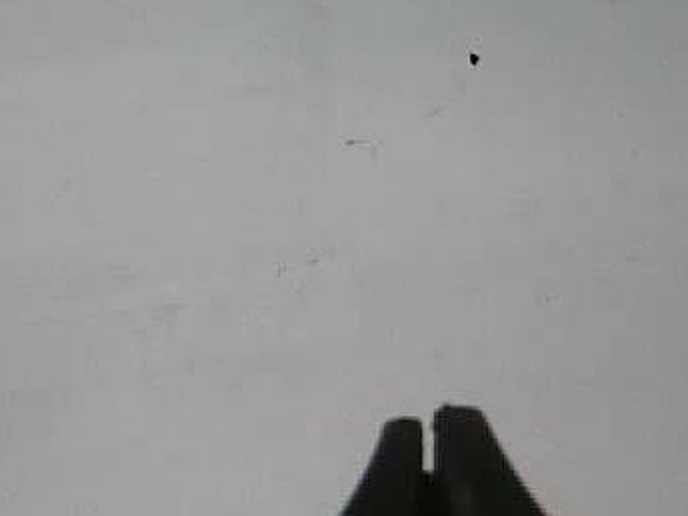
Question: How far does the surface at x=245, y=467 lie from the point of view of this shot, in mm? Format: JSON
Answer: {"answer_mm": 333}

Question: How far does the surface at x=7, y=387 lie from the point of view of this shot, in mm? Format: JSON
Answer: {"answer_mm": 356}

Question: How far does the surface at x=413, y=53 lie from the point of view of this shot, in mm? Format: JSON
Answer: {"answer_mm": 380}

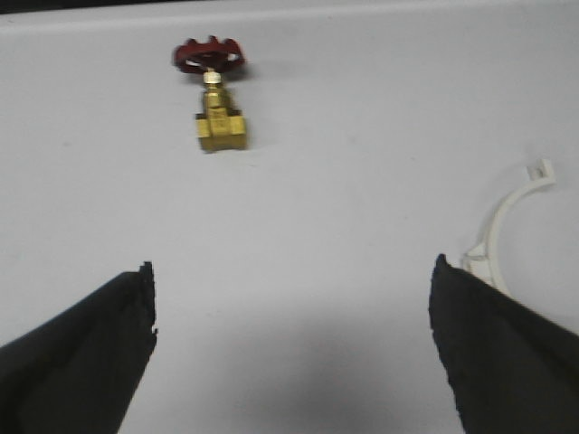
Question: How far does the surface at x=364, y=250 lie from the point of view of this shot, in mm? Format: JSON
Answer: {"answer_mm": 318}

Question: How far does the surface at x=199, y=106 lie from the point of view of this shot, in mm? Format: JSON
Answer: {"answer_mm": 346}

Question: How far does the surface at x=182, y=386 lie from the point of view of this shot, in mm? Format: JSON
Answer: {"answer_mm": 287}

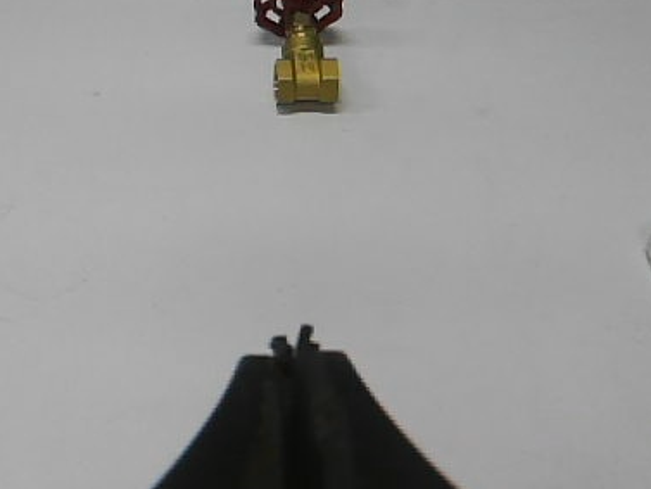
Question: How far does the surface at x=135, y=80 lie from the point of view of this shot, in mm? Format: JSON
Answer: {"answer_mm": 466}

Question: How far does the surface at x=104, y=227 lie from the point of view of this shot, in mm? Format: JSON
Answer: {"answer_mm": 402}

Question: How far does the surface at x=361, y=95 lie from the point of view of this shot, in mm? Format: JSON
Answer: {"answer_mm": 474}

